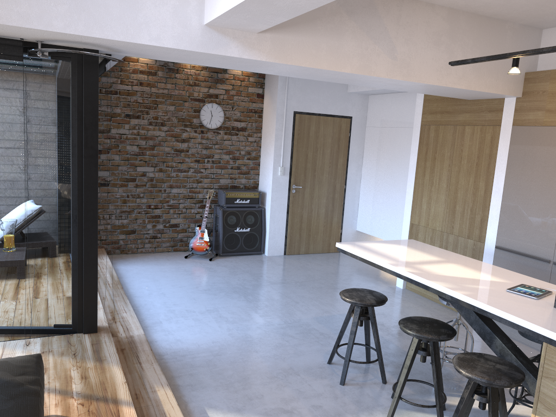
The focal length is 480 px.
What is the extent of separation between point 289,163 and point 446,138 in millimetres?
2420

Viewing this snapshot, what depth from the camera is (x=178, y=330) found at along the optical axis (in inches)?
167

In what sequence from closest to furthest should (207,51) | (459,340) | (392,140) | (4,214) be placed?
(207,51), (4,214), (459,340), (392,140)

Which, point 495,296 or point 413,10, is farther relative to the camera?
point 413,10

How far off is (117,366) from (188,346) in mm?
882

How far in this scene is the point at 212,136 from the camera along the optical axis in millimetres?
6928

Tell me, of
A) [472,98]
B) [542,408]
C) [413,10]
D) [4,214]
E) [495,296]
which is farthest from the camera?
[472,98]

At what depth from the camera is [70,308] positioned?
359 cm

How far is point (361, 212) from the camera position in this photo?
7.60 meters

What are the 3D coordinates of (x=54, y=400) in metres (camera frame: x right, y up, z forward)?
(-1.26, -1.04, 2.71)

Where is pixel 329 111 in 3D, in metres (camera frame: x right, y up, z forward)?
(0.76, 1.56, 7.15)

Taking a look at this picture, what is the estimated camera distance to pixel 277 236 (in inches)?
281

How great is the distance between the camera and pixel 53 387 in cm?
284

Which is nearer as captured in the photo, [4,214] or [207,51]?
[207,51]

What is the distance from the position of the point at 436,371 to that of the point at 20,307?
9.64 ft

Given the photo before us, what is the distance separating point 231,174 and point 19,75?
4.04 metres

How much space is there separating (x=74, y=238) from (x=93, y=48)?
1337mm

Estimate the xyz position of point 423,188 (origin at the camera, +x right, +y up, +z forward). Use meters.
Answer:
(1.69, 0.32, 5.59)

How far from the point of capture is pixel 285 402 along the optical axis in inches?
127

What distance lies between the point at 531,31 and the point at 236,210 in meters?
4.21

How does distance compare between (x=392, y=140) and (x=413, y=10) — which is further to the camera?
(x=392, y=140)

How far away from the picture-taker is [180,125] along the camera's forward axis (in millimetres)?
6703

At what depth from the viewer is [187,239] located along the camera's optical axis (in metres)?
7.03
